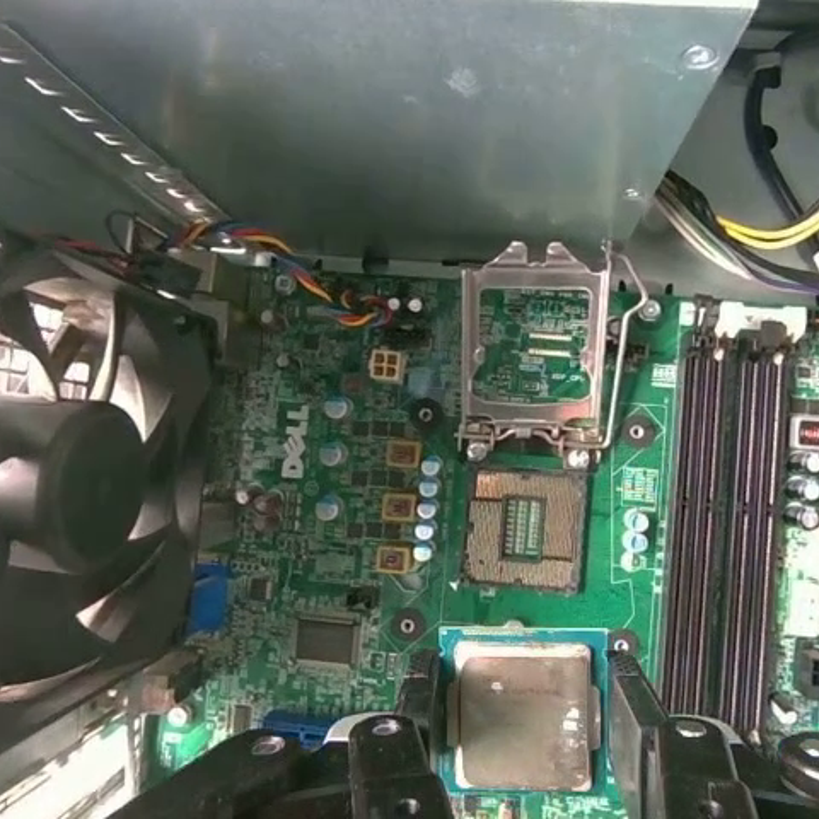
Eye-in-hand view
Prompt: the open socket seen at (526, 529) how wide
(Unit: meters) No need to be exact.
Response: Around 0.04 meters.

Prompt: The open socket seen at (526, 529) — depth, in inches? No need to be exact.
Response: Around 9 inches.

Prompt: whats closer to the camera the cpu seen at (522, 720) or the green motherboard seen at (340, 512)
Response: The cpu.

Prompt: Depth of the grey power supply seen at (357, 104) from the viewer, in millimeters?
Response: Around 140 millimeters.

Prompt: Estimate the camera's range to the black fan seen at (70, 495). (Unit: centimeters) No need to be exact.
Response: Around 14 centimeters.

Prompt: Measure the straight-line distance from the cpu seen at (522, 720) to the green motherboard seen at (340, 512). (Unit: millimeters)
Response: Around 112 millimeters.

